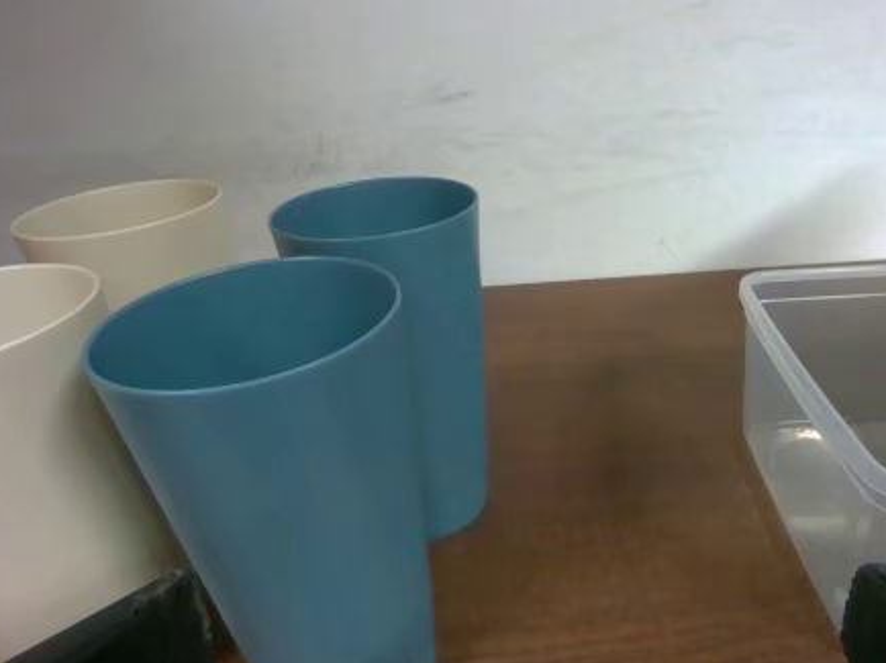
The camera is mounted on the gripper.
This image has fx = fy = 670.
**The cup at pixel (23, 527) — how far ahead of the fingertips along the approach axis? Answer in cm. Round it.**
11

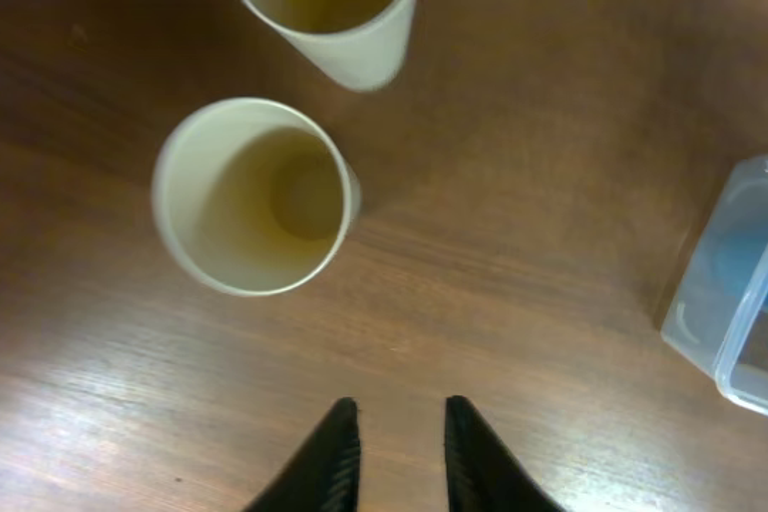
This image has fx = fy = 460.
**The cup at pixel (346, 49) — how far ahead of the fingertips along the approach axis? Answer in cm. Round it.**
18

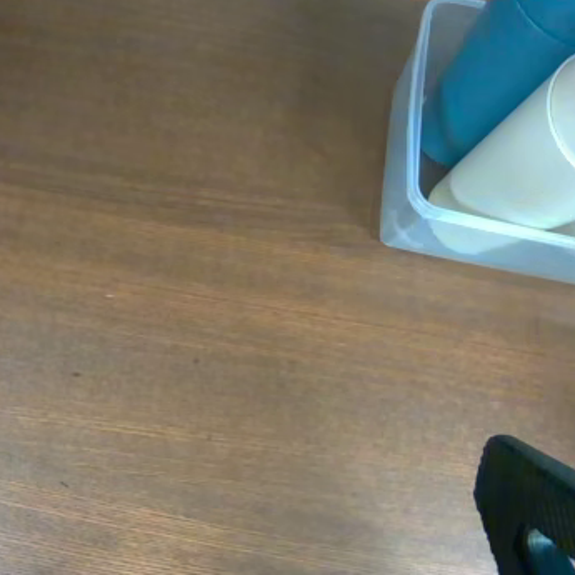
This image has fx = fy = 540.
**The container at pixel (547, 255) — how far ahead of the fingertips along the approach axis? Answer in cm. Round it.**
29

